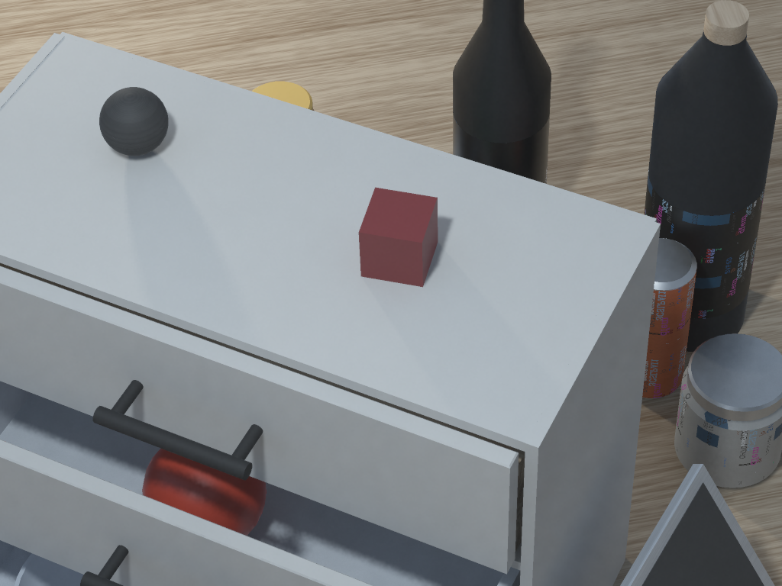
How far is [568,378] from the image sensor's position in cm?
113.9

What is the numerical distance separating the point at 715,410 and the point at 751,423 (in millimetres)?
28

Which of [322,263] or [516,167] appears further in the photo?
[516,167]

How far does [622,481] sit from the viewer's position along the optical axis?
1368mm

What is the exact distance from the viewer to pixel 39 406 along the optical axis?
1.43 meters

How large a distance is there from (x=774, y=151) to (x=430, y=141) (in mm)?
300

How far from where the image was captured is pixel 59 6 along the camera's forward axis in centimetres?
191.9

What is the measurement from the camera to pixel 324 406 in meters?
1.15

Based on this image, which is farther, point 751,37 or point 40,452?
point 751,37

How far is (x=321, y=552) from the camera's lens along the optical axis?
4.391 ft

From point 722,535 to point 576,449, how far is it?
176 millimetres

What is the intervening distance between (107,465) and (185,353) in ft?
0.80

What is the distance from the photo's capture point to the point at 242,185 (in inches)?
49.20

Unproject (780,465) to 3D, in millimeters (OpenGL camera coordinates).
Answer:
(295, -130, -1534)

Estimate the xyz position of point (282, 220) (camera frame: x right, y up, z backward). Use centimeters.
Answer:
(-6.6, 4.4, -122.8)

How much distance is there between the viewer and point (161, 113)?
1.25 m

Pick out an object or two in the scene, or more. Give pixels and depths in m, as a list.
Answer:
- bottle (713, 165): 1.458 m
- ball (134, 121): 1.238 m

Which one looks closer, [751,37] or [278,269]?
[278,269]
